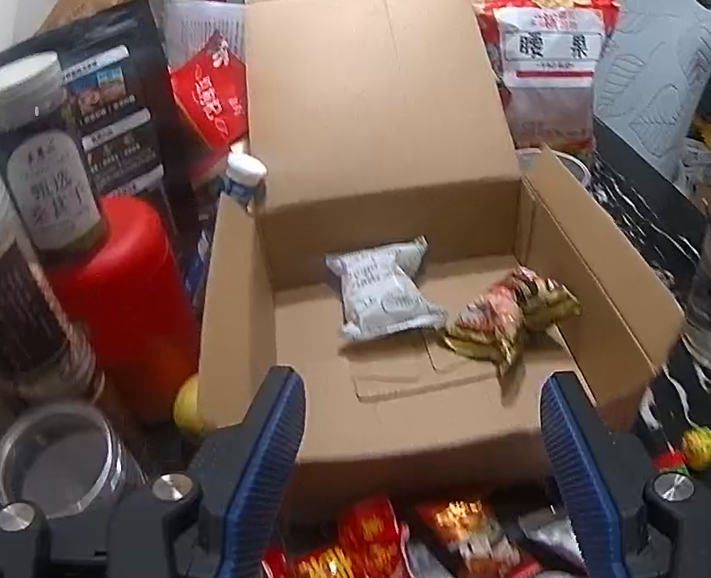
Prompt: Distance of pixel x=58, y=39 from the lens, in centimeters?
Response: ~33.2 cm

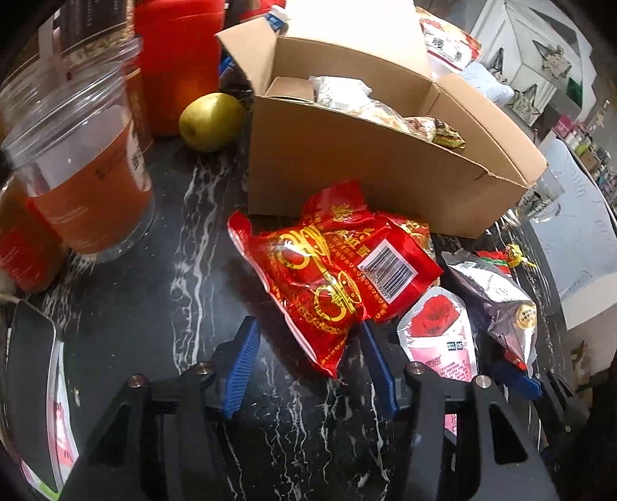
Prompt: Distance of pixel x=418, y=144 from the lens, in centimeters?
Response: ~10.3 cm

